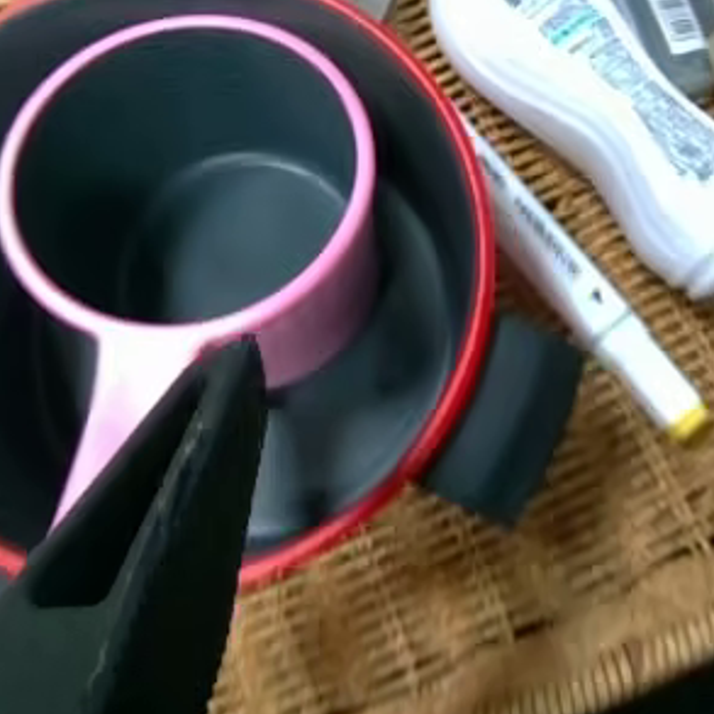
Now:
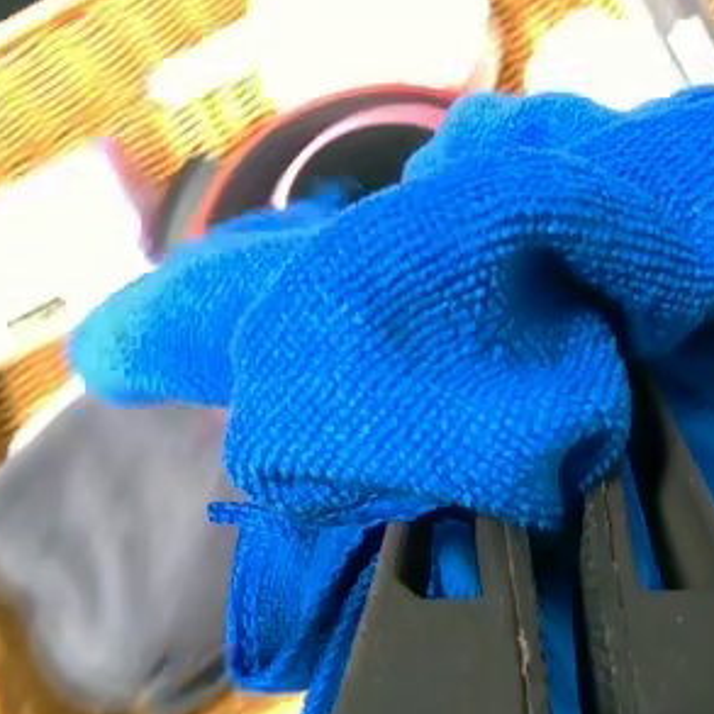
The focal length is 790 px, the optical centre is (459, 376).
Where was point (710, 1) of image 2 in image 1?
out of view
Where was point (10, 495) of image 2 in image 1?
out of view
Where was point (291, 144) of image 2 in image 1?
[42, 49]
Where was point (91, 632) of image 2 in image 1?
out of view
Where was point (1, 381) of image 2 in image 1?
out of view
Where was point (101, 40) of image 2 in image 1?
out of view
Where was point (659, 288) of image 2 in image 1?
moved
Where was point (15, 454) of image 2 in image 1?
out of view
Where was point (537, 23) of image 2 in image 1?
out of view
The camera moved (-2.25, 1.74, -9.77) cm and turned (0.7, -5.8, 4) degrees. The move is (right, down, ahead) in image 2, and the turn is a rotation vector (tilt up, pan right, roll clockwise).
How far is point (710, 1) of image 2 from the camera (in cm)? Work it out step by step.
In image 1: out of view, so can't triangulate
Estimated depth: about 33.7 cm
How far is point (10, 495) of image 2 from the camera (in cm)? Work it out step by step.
In image 1: out of view, so can't triangulate
Estimated depth: about 27.8 cm
